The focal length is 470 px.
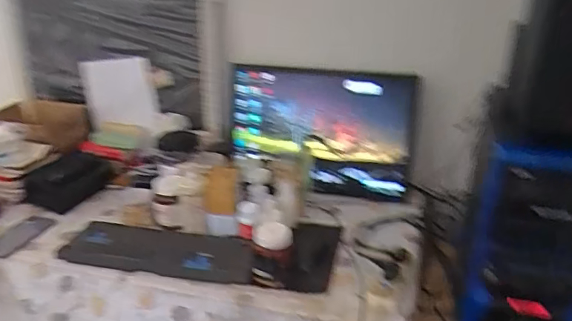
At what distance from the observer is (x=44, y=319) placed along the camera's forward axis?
3.279ft

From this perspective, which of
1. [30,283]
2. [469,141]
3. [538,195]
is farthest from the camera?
[30,283]

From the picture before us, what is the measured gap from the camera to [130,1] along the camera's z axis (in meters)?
1.340

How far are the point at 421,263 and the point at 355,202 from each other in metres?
0.292

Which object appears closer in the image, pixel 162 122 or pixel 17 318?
pixel 17 318

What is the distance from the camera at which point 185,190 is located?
106.7 centimetres

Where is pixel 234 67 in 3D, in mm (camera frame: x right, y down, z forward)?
(-143, -258, 1319)

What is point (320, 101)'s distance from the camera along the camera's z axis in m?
1.266

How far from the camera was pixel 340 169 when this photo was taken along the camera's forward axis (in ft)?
4.249

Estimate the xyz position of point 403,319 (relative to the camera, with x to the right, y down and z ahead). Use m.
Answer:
(0.210, 0.285, 0.805)

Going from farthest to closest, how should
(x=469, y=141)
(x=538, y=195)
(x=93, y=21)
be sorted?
1. (x=93, y=21)
2. (x=469, y=141)
3. (x=538, y=195)

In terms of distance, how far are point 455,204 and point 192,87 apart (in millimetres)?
807

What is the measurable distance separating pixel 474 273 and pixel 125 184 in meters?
0.956

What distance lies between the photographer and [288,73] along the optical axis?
1273 millimetres

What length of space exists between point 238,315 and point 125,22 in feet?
3.012

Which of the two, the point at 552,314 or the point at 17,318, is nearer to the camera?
the point at 552,314

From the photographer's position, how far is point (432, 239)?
112.9cm

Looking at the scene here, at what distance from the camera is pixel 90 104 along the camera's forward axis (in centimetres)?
144.9

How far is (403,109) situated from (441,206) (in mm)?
278

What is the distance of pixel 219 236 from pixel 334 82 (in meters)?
0.508

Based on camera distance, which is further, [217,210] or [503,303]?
[217,210]

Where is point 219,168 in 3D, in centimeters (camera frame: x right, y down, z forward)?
(-15.5, 2.0, 110.0)

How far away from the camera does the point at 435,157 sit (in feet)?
3.336
